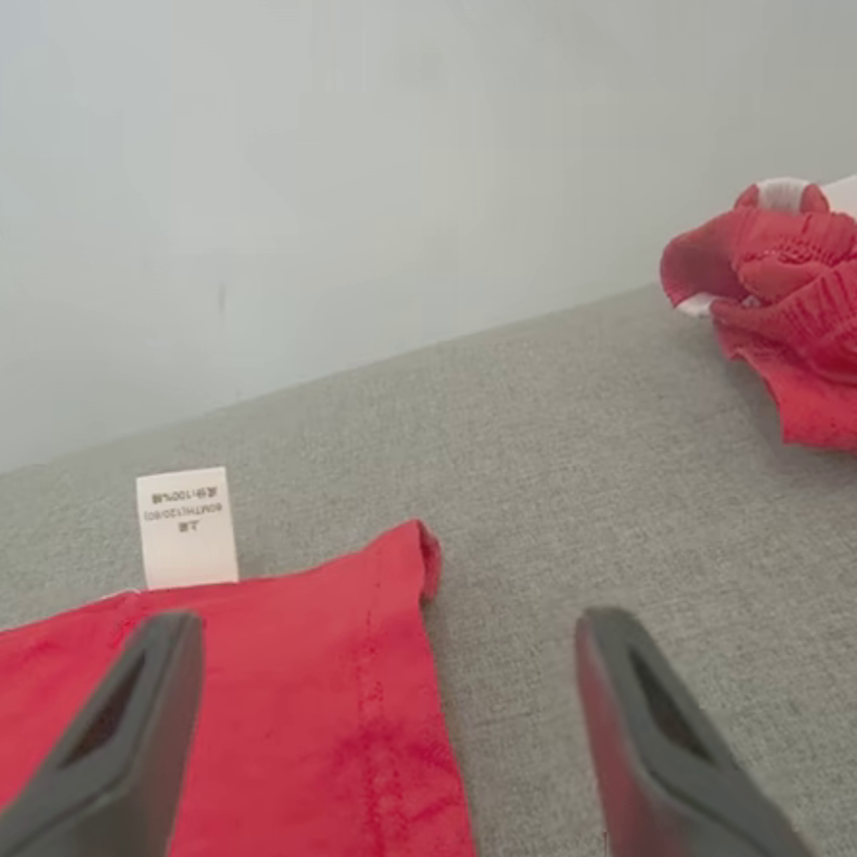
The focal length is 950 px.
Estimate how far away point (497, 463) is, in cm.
26.3
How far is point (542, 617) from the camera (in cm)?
21.2
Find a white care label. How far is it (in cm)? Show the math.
Location: (185, 503)
Opposite edges: (180, 472), (192, 584)
Span in the image = √((192 - 180)² + (584 - 472)²) = 113 px
Real span ≈ 2.8 cm
Depth = focal length · real span / span in the image = 950 · 2.8 / 113 = 23.5 cm
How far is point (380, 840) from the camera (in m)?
0.17
